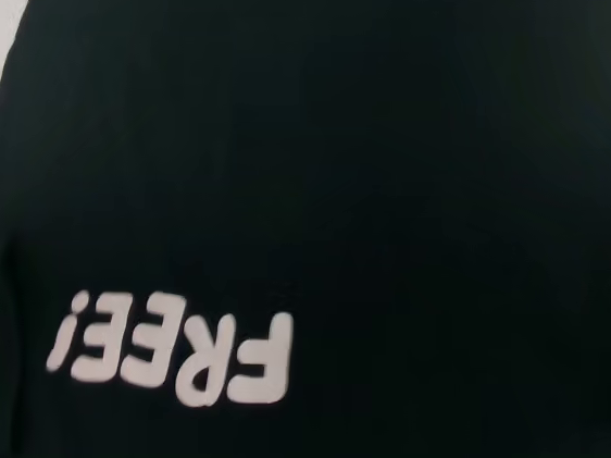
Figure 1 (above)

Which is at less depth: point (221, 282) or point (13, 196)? point (221, 282)
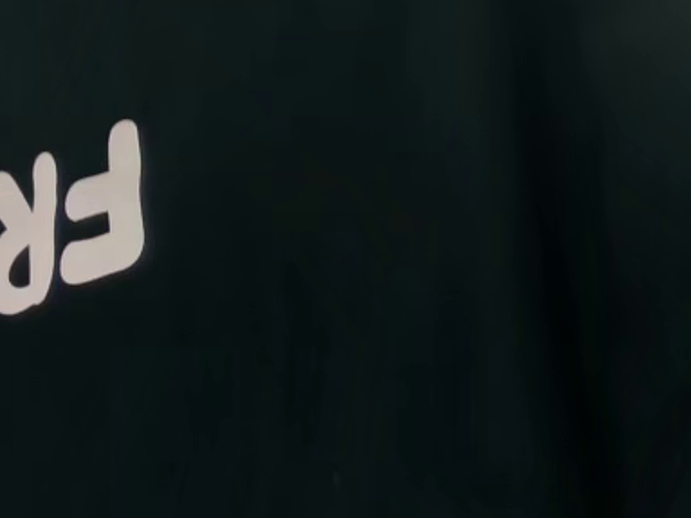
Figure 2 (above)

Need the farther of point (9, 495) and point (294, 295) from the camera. point (9, 495)
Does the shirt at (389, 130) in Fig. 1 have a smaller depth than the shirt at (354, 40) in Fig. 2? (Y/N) N
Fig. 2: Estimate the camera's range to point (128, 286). 32.5 centimetres
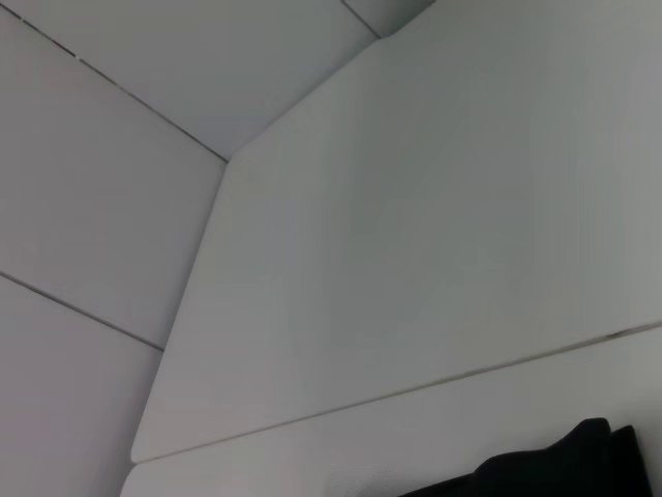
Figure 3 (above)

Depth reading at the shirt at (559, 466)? 37.3 centimetres
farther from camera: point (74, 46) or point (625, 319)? point (74, 46)
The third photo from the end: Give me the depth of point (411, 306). 31.6 centimetres
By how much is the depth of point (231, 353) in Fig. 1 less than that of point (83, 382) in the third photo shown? 52.4 centimetres
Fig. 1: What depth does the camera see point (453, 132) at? 34.4 centimetres
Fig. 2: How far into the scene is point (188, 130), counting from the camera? 32.4 centimetres
